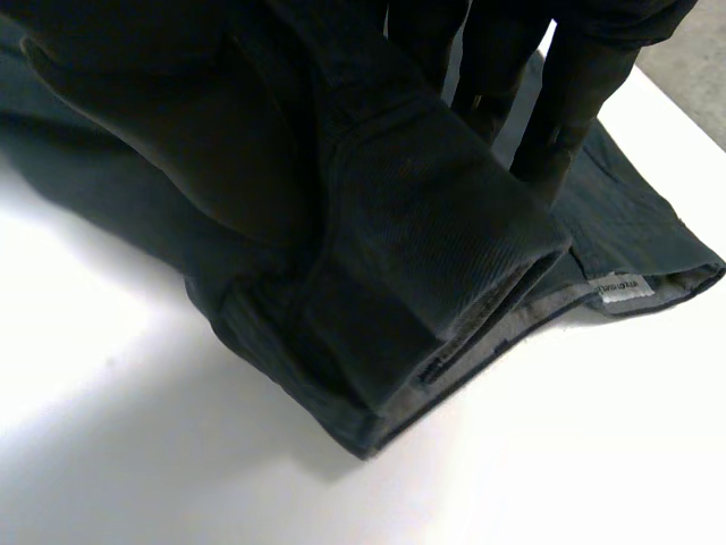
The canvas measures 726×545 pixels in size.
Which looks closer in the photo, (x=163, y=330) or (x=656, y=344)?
(x=163, y=330)

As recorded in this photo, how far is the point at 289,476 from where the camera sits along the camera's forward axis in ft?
0.481

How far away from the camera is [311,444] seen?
153 millimetres

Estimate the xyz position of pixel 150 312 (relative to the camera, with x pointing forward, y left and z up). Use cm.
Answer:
(15.2, 7.1, -1.5)

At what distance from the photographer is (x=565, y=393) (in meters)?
0.219

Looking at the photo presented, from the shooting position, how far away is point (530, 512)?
183 millimetres

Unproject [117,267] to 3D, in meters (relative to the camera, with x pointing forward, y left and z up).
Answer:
(0.155, 0.084, 0.000)

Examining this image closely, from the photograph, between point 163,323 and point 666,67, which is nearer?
point 163,323

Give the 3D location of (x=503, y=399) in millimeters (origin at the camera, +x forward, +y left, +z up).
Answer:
(202, -65, -59)

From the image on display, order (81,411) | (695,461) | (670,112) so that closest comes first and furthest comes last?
(81,411)
(695,461)
(670,112)

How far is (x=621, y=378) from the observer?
0.781 feet

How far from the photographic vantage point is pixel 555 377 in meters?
0.221

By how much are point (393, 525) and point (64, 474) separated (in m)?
0.105

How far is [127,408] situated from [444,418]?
119mm

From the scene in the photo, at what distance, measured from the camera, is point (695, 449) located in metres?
0.233

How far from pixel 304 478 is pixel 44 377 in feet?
0.285

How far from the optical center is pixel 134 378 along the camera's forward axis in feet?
0.464

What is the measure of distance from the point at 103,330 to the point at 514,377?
0.172m

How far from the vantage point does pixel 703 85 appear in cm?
57.5

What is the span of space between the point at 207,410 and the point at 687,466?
0.238 m

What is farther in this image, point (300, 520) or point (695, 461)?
point (695, 461)

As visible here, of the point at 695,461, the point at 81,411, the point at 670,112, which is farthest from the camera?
the point at 670,112

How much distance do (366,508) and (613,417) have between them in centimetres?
14.3
